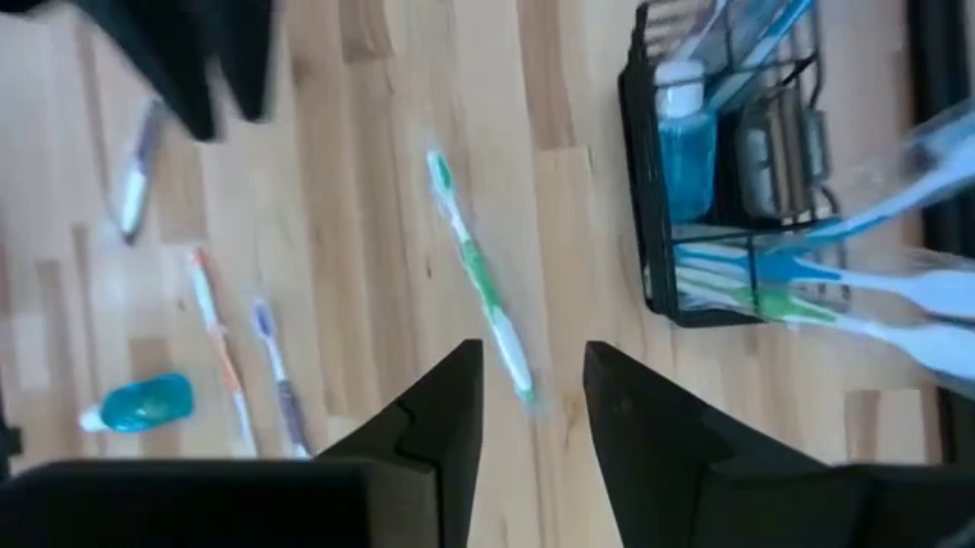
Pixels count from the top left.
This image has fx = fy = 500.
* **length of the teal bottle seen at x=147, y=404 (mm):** 98
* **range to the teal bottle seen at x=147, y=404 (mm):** 390
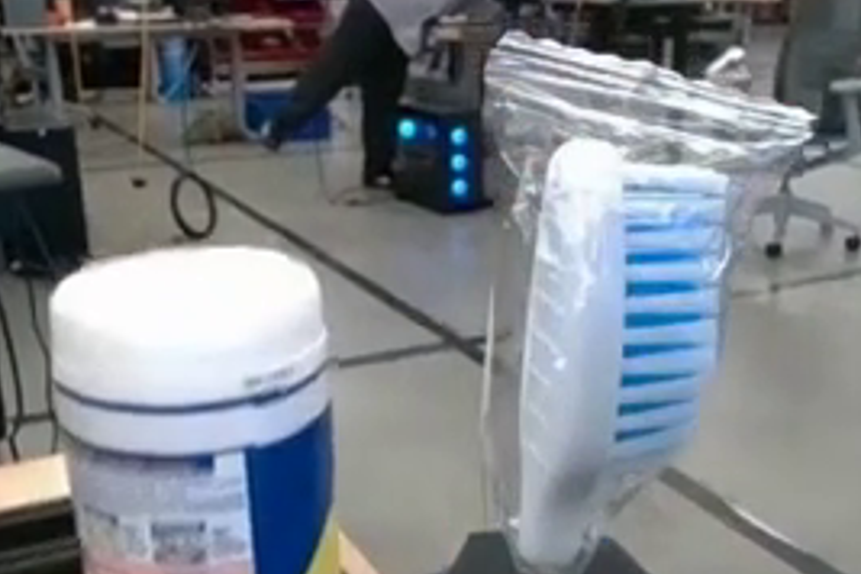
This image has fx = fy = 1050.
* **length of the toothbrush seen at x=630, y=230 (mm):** 31
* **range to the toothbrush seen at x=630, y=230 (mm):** 86
